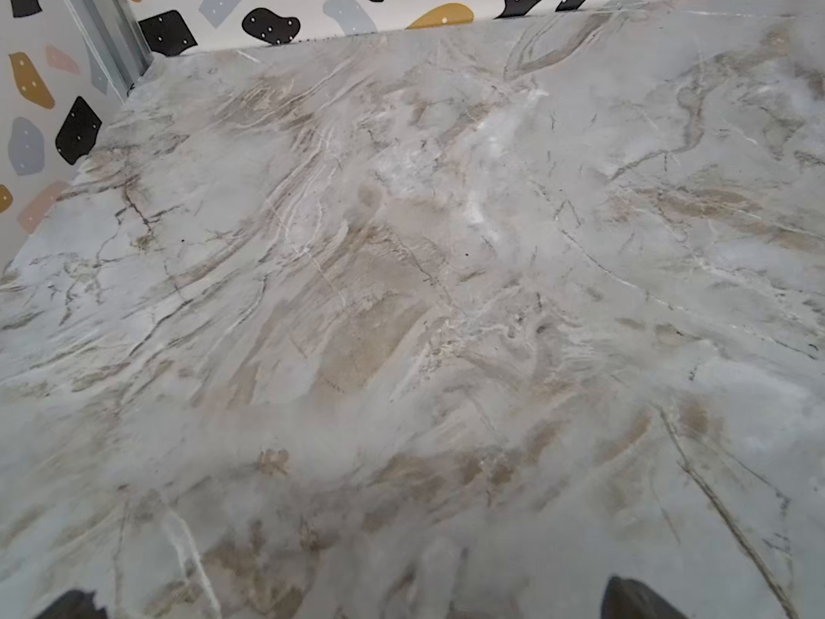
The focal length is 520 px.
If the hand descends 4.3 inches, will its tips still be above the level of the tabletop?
No.
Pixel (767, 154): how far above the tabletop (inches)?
0
